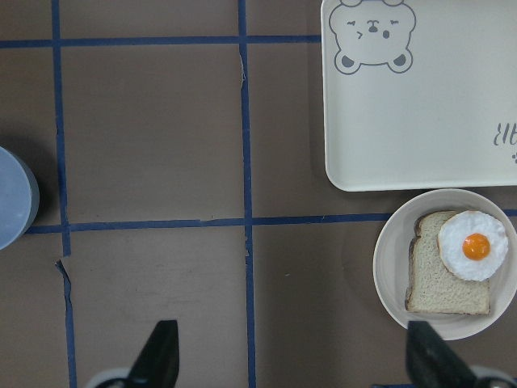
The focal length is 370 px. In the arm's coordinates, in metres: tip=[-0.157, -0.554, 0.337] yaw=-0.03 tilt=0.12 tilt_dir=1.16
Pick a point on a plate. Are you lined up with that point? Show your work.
Plate: at (392, 248)
Where the gripper would land: (261, 238)
Gap right in the image ≈ 0.176 m
Gap up in the image ≈ -0.017 m
Image right, in the arm's axes = (cos(yaw), sin(yaw)) = (cos(-0.03), sin(-0.03)) = (1.000, -0.030)
Image up, in the arm's axes = (-sin(yaw), cos(yaw)) = (0.030, 1.000)
Move = gap right × image right + gap up × image up = 0.176 × (1.000, -0.030) + (-0.017) × (0.030, 1.000) = (0.175, -0.022) m
Goal = tip + move = (-0.157, -0.554) + (0.175, -0.022) = (0.018, -0.576) m
Distance to move = √(0.175² + (-0.022)²) = 0.176 m
Lined up (within 0.02 m)? 0.176 ≥ 0.02, so no
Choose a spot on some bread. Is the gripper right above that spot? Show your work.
Bread: at (435, 291)
Where the gripper would land: (261, 238)
Gap right in the image ≈ 0.226 m
Gap up in the image ≈ -0.072 m
Image right, in the arm's axes = (cos(yaw), sin(yaw)) = (cos(-0.03), sin(-0.03)) = (1.000, -0.030)
Image up, in the arm's axes = (-sin(yaw), cos(yaw)) = (0.030, 1.000)
Move = gap right × image right + gap up × image up = 0.226 × (1.000, -0.030) + (-0.072) × (0.030, 1.000) = (0.224, -0.079) m
Goal = tip + move = (-0.157, -0.554) + (0.224, -0.079) = (0.067, -0.633) m
Distance to move = √(0.224² + (-0.079)²) = 0.238 m
Lined up (within 0.02 m)? 0.238 ≥ 0.02, so no
